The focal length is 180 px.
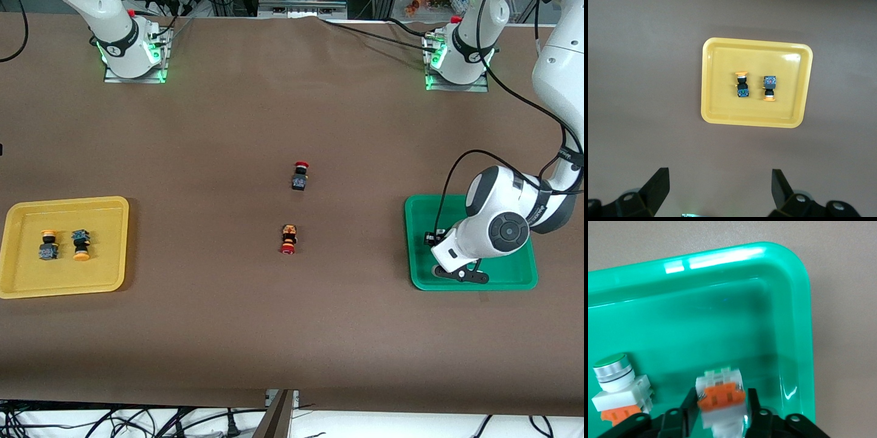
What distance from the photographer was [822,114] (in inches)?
23.39

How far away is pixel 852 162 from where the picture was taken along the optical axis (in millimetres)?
633

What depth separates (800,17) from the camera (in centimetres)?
52.7

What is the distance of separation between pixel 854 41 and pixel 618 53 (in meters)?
0.742

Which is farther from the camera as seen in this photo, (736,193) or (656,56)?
(736,193)

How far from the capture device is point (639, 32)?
0.534 metres

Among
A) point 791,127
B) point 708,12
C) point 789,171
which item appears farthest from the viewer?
point 789,171

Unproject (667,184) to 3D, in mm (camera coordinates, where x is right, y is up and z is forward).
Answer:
(-56, -64, 148)

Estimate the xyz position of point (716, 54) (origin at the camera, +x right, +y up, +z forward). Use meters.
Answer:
(-0.053, 0.170, 0.549)

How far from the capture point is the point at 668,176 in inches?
5.84

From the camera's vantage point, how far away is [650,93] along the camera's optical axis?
22.61 inches

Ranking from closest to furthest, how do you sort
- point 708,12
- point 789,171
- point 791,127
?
point 708,12, point 791,127, point 789,171

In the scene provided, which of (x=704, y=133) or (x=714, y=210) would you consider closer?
(x=704, y=133)

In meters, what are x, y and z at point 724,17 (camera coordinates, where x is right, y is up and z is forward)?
(-0.029, 0.278, 0.526)

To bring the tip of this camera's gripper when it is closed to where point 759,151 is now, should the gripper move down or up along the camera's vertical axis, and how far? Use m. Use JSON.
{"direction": "down", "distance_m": 0.090}

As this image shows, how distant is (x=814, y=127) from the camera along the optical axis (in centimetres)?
60.4

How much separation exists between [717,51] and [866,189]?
748mm

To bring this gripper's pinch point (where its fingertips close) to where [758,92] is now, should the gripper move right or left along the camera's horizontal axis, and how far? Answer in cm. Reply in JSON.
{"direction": "right", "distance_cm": 9.4}

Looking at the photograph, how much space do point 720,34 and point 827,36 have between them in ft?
1.092

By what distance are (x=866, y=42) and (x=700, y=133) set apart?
0.613 metres

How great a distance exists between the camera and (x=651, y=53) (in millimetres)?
547

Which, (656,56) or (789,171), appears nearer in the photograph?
(656,56)

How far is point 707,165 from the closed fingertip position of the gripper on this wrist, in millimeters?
498

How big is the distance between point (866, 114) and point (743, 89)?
438 millimetres

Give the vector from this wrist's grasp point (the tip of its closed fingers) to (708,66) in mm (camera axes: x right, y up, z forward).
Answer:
(-68, 192, 379)

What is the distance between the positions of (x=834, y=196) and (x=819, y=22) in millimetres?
625

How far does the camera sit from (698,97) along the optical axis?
579 mm
